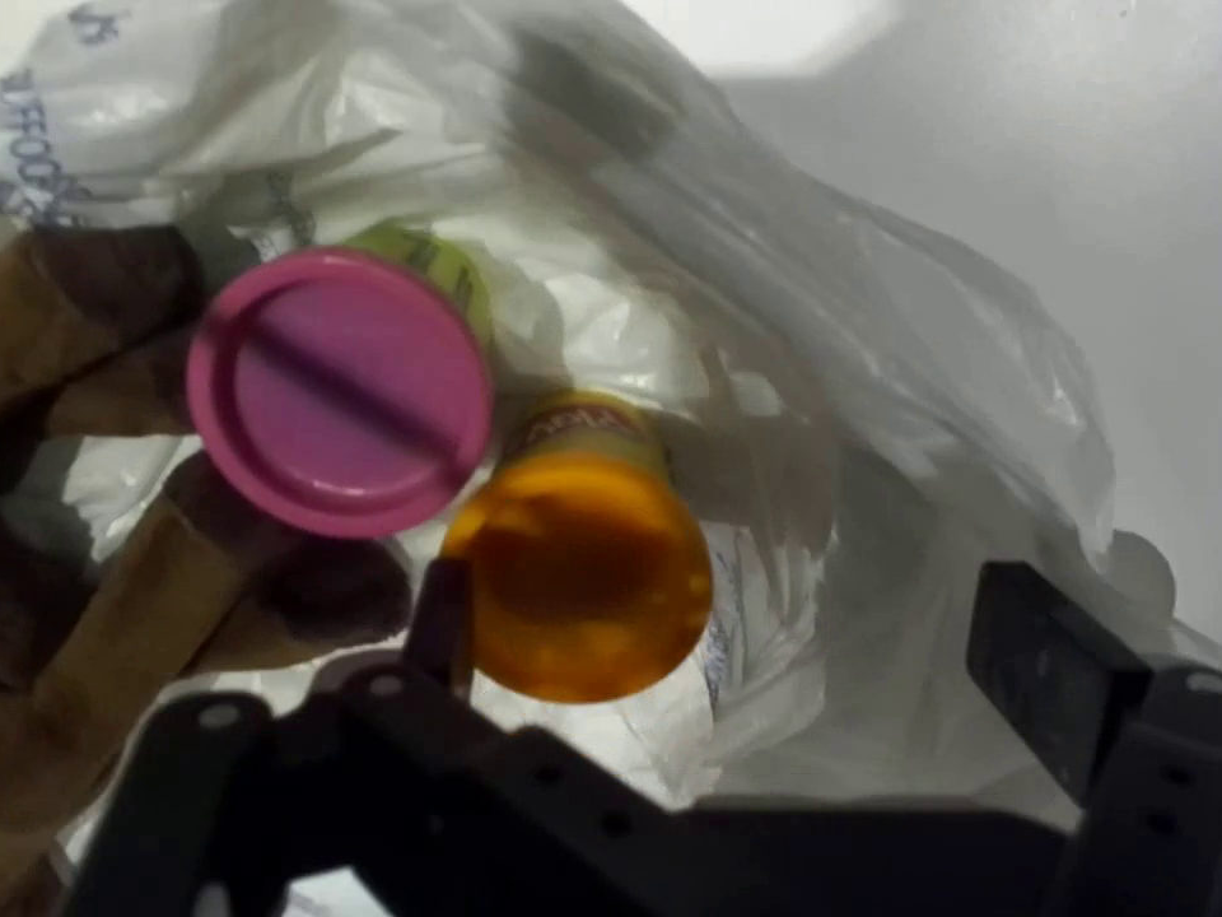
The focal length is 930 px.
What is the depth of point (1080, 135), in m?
0.181
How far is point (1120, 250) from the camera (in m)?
0.191
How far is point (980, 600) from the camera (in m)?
0.156
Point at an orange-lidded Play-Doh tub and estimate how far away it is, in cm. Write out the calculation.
Location: (579, 580)
Edge pixels: (543, 439), (617, 700)
Size in pixels = √((617 − 543)² + (700 − 439)²) = 271 px
Real size ≈ 5.1 cm
Distance = focal length × real size ÷ size in pixels = 930 × 5.1 ÷ 271 = 17.5 cm
